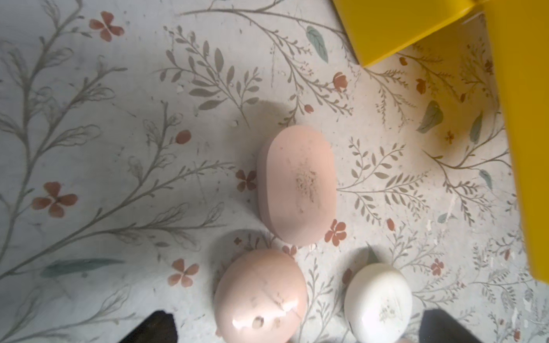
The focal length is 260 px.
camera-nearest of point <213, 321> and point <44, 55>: Point <44, 55>
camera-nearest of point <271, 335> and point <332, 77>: Point <271, 335>
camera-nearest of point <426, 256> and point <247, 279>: Point <247, 279>
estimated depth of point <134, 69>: 13 centimetres
